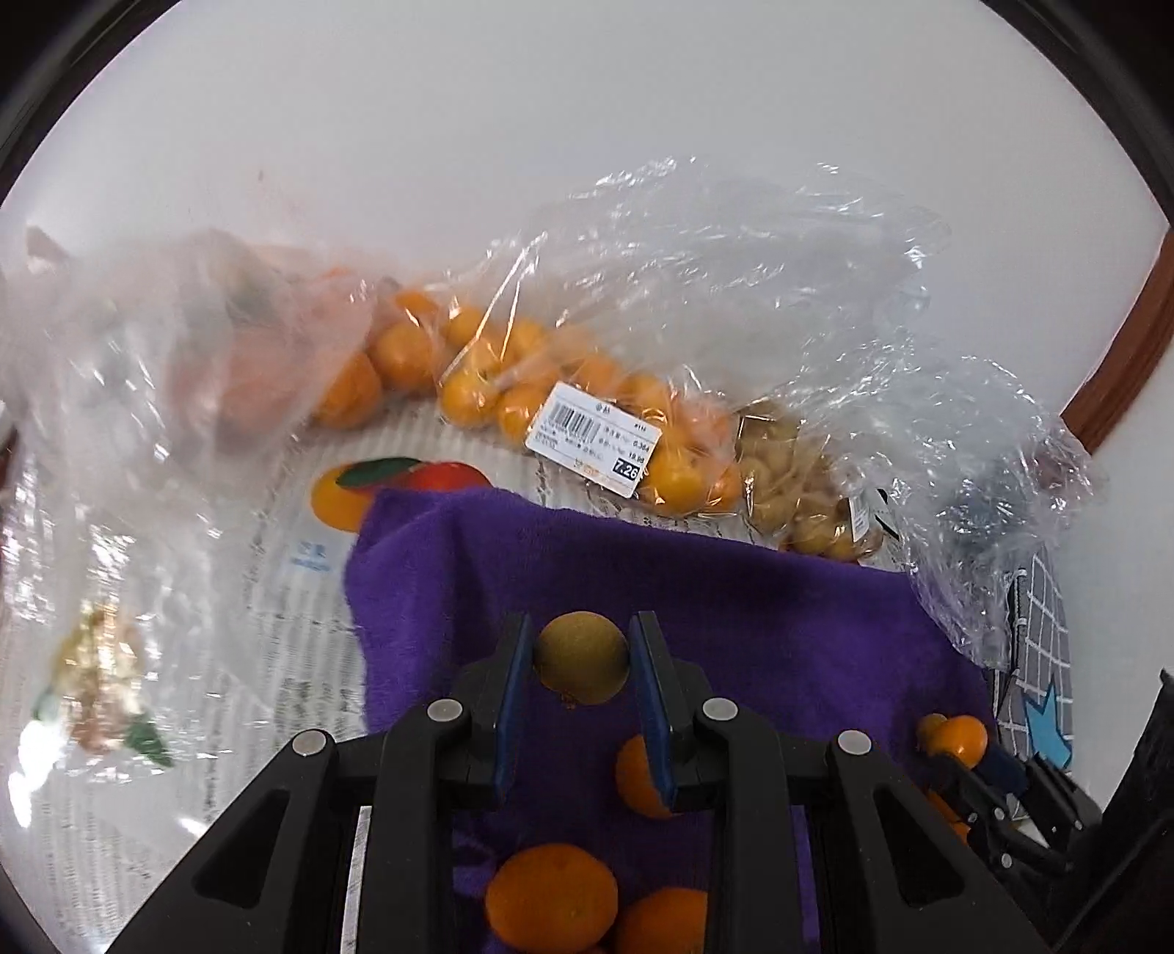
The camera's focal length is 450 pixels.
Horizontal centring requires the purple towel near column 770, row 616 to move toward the left.
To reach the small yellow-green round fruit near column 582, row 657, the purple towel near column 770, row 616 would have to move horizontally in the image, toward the left.
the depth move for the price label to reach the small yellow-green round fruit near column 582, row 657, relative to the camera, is closer
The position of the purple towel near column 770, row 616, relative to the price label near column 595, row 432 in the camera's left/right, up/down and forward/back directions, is 8.5 centimetres right, 8.9 centimetres down and 1.3 centimetres back.
